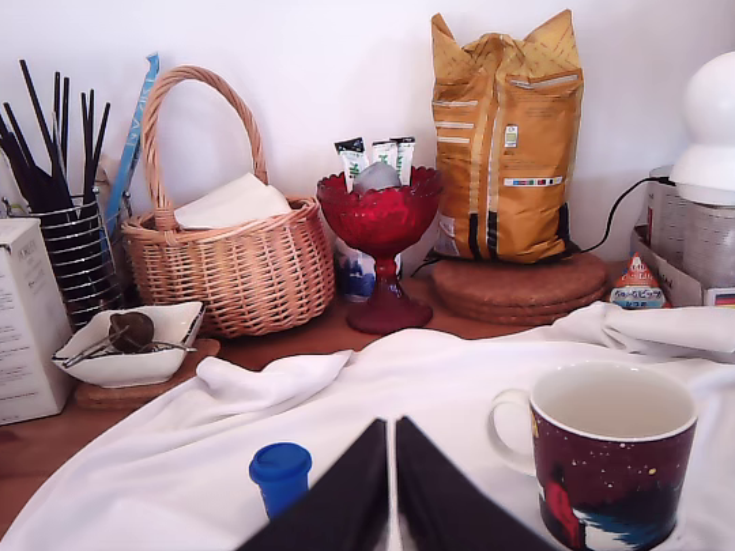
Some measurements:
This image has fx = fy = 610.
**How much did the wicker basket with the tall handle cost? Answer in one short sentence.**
The photo can't tell us what it cost.

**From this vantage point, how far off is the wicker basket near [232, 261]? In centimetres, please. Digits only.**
62.3

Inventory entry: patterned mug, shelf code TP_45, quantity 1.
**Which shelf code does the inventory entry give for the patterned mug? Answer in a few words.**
TP_45

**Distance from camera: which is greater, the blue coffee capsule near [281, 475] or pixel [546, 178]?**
pixel [546, 178]

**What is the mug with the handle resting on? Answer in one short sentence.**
It is resting on a white cloth.

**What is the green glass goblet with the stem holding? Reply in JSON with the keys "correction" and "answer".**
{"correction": "The stemmed glass goblet is red, not green.", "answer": "small packets and a grey object"}

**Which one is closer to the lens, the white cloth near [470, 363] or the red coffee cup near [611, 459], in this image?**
red coffee cup

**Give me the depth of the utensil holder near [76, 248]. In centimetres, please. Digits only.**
61.3

